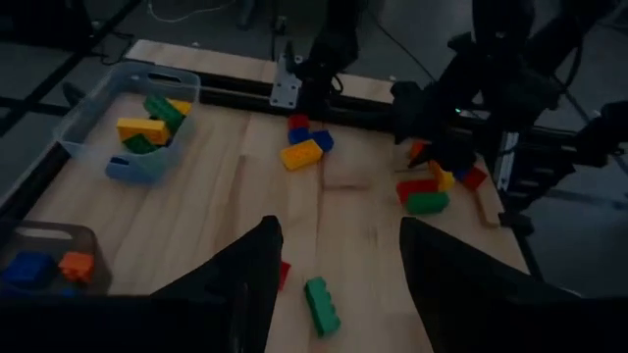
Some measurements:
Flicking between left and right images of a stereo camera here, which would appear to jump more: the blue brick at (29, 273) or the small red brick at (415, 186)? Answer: the blue brick
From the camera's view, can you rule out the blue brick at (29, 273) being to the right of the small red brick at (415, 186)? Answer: yes
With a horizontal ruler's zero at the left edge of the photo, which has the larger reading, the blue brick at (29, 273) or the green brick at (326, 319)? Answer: the green brick
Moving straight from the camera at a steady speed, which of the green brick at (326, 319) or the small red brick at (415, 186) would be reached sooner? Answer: the green brick
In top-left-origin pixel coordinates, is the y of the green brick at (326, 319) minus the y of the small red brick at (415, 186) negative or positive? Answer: positive
